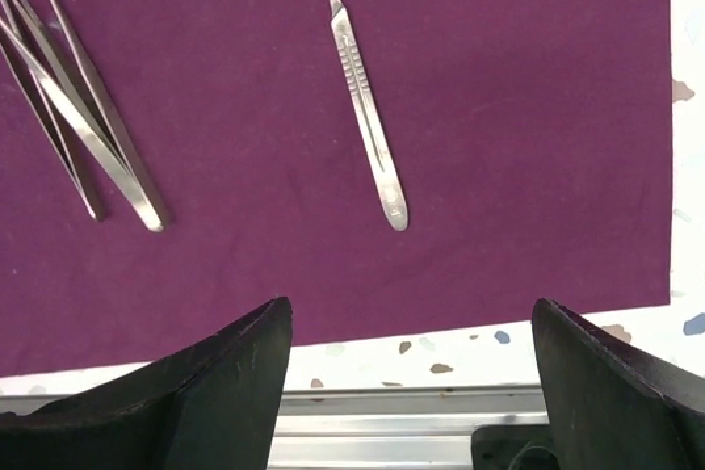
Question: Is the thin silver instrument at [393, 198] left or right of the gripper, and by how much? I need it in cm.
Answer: left by 1cm

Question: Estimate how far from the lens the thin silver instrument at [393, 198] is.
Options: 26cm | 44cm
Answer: 26cm

